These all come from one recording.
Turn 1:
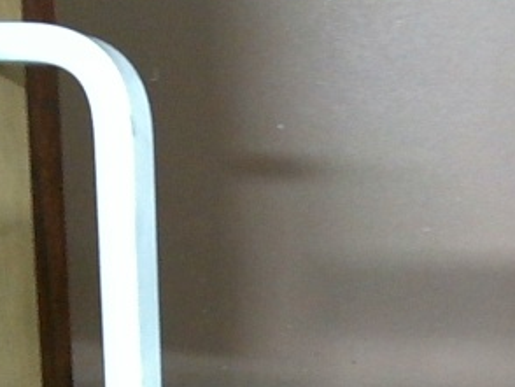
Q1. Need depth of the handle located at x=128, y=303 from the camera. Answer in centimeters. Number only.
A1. 13.7

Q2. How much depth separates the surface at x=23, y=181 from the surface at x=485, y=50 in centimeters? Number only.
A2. 8.2

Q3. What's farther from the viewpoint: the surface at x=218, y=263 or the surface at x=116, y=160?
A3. surface at x=218, y=263

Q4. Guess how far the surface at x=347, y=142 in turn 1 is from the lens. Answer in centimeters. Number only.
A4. 26.8

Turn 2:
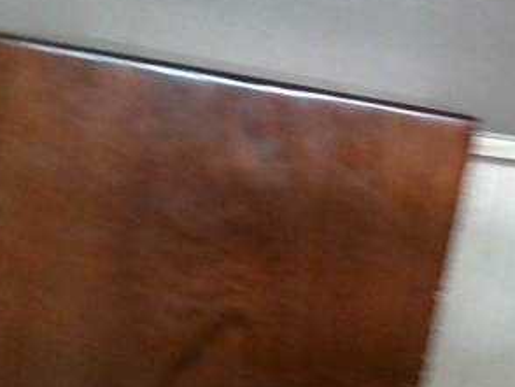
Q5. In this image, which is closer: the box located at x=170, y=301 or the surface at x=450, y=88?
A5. box located at x=170, y=301

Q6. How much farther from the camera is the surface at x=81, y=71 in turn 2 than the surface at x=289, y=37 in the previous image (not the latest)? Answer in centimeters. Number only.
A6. 5.5

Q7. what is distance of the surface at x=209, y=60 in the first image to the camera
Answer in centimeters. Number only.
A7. 27.9

